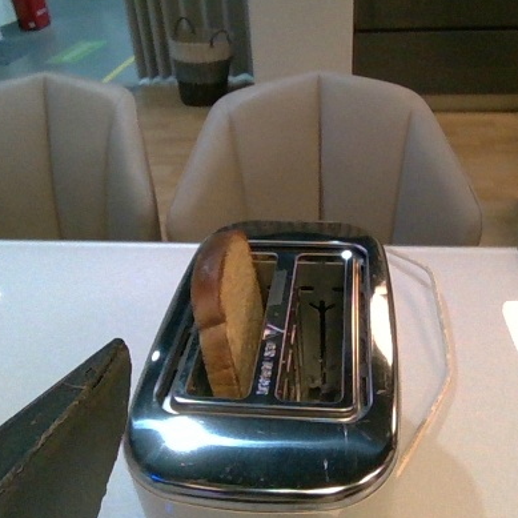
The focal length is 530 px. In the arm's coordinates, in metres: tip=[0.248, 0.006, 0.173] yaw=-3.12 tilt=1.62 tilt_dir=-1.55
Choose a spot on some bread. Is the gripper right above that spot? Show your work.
Bread: pixel (228, 309)
Spot straight below the gripper: below the picture
Gap right in the picture ≈ -0.058 m
Gap up in the picture ≈ 0.190 m
Picture right, in the arm's axes = (cos(yaw), sin(yaw)) = (cos(-3.12), sin(-3.12)) = (-1.000, -0.022)
Picture up, in the arm's axes = (-sin(yaw), cos(yaw)) = (0.022, -1.000)
Move = gap right × picture right + gap up × picture up = -0.058 × (-1.000, -0.022) + 0.190 × (0.022, -1.000) = (0.062, -0.189) m
Target = tip + move = (0.248, 0.006) + (0.062, -0.189) = (0.310, -0.183) m
Distance to move = √(0.062² + (-0.189)²) = 0.199 m
Lined up (within 0.02 m)? 0.199 ≥ 0.02, so no
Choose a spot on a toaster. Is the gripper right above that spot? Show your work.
Toaster: pixel (265, 444)
Spot straight below the gripper: below the picture
Gap right in the picture ≈ -0.033 m
Gap up in the picture ≈ 0.115 m
Picture right, in the arm's axes = (cos(yaw), sin(yaw)) = (cos(-3.12), sin(-3.12)) = (-1.000, -0.022)
Picture up, in the arm's axes = (-sin(yaw), cos(yaw)) = (0.022, -1.000)
Move = gap right × picture right + gap up × picture up = -0.033 × (-1.000, -0.022) + 0.115 × (0.022, -1.000) = (0.036, -0.114) m
Target = tip + move = (0.248, 0.006) + (0.036, -0.114) = (0.284, -0.108) m
Distance to move = √(0.036² + (-0.114)²) = 0.120 m
Lined up (within 0.02 m)? 0.120 ≥ 0.02, so no
